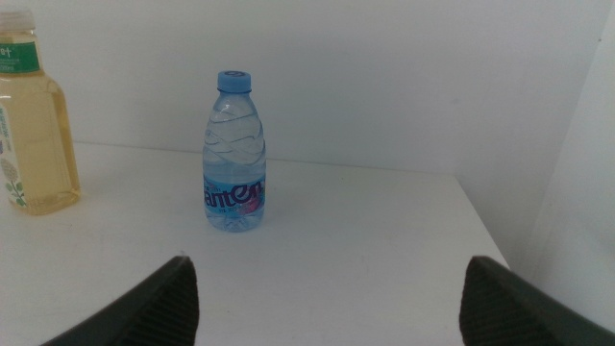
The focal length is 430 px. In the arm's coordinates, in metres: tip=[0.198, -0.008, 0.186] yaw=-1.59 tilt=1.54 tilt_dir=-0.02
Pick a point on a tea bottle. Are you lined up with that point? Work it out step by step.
Tea bottle: at (28, 121)
Going straight down, the gripper lands: below the image
Gap right in the image ≈ -0.275 m
Gap up in the image ≈ 0.309 m
Image right, in the arm's axes = (cos(yaw), sin(yaw)) = (cos(-1.59), sin(-1.59)) = (-0.019, -1.000)
Image up, in the arm's axes = (-sin(yaw), cos(yaw)) = (1.000, -0.019)
Move = gap right × image right + gap up × image up = -0.275 × (-0.019, -1.000) + 0.309 × (1.000, -0.019) = (0.314, 0.269) m
Goal = tip + move = (0.198, -0.008) + (0.314, 0.269) = (0.512, 0.261) m
Length of the move = √(0.314² + 0.269²) = 0.413 m
Lined up (within 0.02 m)? 0.413 ≥ 0.02, so no
